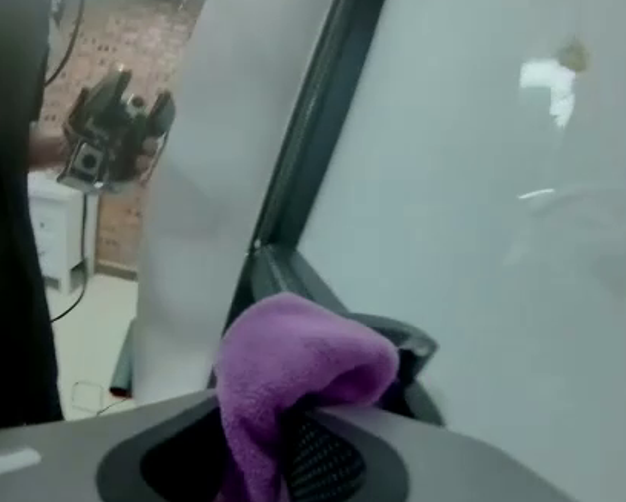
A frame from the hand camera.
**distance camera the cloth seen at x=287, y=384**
Estimated at 7.8 cm.

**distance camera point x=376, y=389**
Estimated at 9.8 cm.

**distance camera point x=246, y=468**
Estimated at 7.1 cm.

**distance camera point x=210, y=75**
Estimated at 46.5 cm.

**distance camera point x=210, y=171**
Estimated at 52.8 cm.

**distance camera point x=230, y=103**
Estimated at 49.8 cm.

